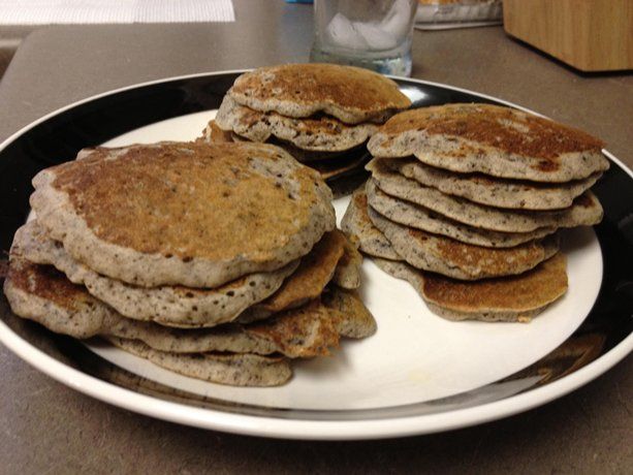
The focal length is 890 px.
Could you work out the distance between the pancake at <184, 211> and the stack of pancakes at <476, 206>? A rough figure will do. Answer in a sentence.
That's roughly 13 centimeters.
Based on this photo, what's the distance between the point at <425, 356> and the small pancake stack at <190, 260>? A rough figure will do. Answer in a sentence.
That's roughly 11 centimeters.
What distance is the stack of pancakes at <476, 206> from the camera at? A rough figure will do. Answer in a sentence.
Its depth is about 38 centimeters.
